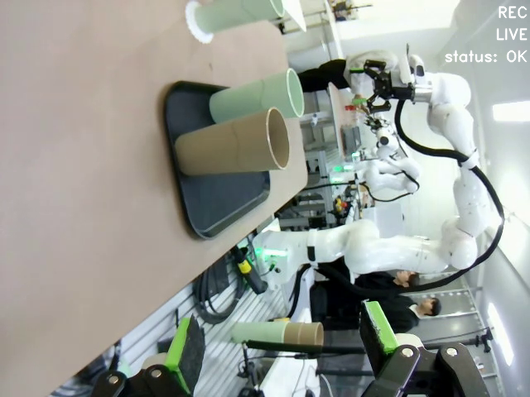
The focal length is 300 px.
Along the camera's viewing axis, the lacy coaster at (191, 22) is 49 cm out.
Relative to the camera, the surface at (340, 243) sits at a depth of 92 cm.
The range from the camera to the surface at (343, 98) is 256 cm.
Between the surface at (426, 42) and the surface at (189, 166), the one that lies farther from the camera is the surface at (426, 42).
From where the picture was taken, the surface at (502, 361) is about 208 cm away.
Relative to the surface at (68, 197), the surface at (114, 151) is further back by 6 cm.
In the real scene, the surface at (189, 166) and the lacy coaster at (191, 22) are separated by 29 cm, point to point.
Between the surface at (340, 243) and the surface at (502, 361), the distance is 293 cm.
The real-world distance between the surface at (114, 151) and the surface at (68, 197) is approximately 9 cm.
